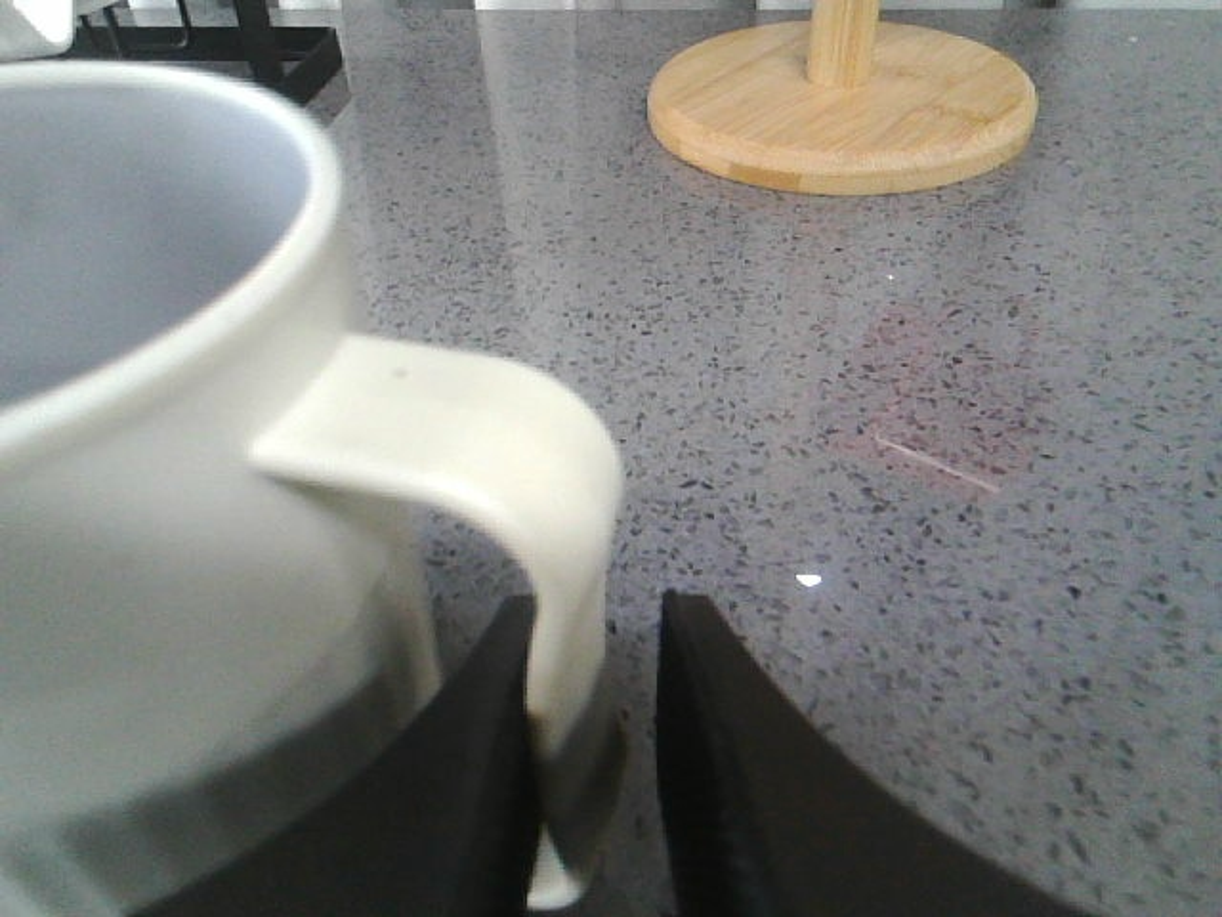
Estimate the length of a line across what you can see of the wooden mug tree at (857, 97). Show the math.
Physical size ≈ 12.9 cm
Edges: (650, 97), (1035, 97)
Size in pixels = 1035 - 650 = 385 px
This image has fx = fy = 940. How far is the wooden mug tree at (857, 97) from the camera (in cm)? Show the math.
Depth = focal length * physical size / size in pixels = 940 * 12.9 / 385 = 31.5 cm
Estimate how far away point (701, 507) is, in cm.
19.0
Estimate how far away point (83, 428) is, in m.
0.064
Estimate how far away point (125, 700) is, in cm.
8.1
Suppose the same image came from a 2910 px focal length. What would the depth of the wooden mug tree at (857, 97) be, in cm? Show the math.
Depth = focal length * physical size / size in pixels = 2910 * 12.9 / 385 = 97.5 cm
